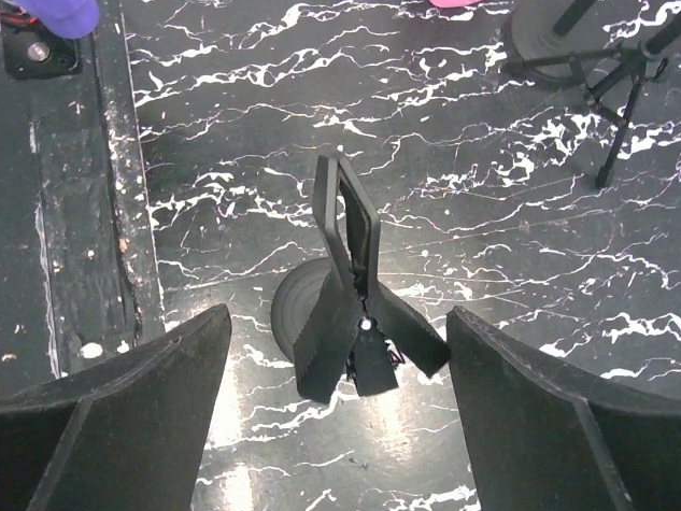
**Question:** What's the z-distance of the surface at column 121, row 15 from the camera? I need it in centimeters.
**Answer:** 44.4 centimeters

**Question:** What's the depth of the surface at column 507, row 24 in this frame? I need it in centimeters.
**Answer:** 47.1 centimeters

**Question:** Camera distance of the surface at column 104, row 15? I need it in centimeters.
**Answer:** 44.3 centimeters

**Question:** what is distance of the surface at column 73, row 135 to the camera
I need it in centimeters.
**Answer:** 41.8 centimeters

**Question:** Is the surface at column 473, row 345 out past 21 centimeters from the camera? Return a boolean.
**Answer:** false

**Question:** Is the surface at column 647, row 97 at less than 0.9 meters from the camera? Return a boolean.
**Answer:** true

